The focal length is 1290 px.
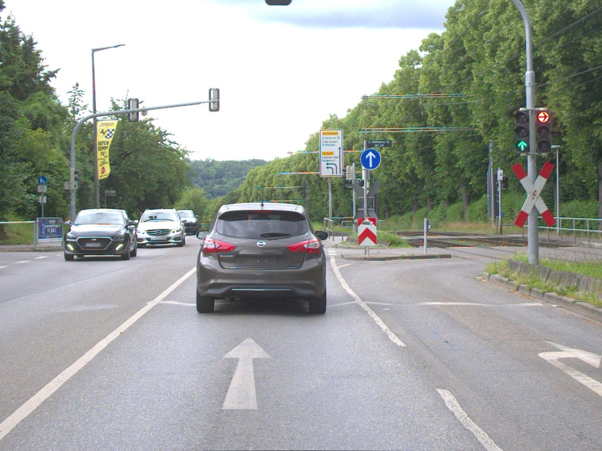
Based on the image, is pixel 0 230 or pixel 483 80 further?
pixel 483 80

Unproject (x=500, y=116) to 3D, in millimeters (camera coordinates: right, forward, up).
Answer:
(10619, 68495, 5764)

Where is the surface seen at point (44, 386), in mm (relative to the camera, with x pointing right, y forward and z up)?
(-2115, 10603, -1319)

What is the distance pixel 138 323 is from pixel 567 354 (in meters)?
5.59

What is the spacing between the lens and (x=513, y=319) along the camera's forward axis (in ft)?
56.1

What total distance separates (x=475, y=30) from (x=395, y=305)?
55.2m

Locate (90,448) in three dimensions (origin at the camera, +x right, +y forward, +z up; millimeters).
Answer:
(-1319, 8055, -1386)

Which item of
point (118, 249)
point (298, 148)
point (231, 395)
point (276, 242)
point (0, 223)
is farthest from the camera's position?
point (298, 148)

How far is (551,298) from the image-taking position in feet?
67.2

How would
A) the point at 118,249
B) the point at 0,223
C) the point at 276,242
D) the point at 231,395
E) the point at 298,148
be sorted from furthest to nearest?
the point at 298,148 > the point at 0,223 > the point at 118,249 > the point at 276,242 > the point at 231,395

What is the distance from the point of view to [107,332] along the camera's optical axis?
15151mm

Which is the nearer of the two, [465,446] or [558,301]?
[465,446]

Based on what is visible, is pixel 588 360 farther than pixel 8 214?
No

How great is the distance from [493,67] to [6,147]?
29.8 m

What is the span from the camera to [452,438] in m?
8.32

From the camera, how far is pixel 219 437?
8213 millimetres

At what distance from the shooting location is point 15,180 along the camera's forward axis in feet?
164

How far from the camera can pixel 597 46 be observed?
50.6 m

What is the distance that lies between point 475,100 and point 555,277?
5648cm

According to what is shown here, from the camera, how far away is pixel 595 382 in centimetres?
1102

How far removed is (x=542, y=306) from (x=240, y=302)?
5.17 metres

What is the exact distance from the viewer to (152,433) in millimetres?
8562

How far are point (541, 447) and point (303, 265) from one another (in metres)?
8.73
